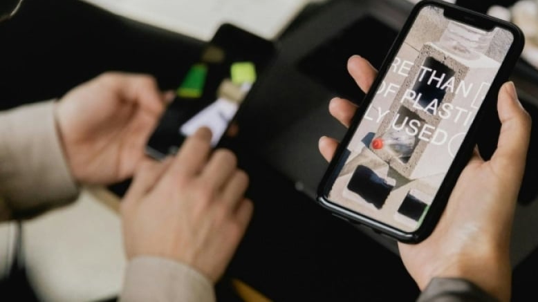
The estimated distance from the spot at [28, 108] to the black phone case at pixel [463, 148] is thirty-five centimetres.
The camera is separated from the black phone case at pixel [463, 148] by seventy-five centimetres.
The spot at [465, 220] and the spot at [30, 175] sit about thirty-five centimetres from each other.
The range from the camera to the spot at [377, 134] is seventy-seven centimetres.
